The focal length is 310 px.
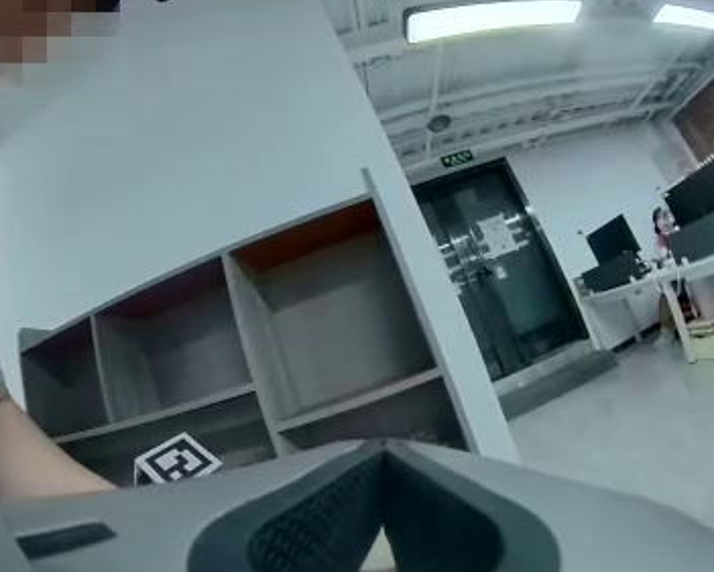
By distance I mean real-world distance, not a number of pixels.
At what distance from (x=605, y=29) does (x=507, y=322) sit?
9.570 ft

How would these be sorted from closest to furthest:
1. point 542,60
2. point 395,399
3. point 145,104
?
1. point 395,399
2. point 145,104
3. point 542,60

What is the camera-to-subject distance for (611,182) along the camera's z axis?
2.800m

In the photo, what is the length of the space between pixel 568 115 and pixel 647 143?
140.1 cm

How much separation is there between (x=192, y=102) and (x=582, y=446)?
7.995ft

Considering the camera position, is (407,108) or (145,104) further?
(407,108)

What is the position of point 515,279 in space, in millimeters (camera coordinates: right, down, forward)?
(1614, -59, 2883)

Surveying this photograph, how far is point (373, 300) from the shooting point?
0.558 meters

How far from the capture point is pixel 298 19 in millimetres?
771

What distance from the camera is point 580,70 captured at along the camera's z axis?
2120 millimetres

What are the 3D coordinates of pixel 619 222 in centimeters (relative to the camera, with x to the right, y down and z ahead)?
(219.2, -53.1, 202.0)

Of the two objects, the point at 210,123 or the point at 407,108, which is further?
the point at 407,108

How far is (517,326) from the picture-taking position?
279.1cm

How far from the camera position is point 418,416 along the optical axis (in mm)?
492

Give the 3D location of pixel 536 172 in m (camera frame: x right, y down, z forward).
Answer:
(1.996, -1.294, 2.988)

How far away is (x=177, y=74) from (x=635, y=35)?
3.702 metres

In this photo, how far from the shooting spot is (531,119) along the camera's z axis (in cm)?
280.4

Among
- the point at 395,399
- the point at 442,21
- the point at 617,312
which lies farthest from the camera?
the point at 617,312

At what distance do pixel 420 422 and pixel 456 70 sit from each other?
250.5 centimetres

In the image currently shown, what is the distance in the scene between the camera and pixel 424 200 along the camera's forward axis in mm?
3196

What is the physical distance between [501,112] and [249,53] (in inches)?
108.99

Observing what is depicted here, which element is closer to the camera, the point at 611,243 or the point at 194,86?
the point at 194,86

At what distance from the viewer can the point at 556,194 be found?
2902 millimetres
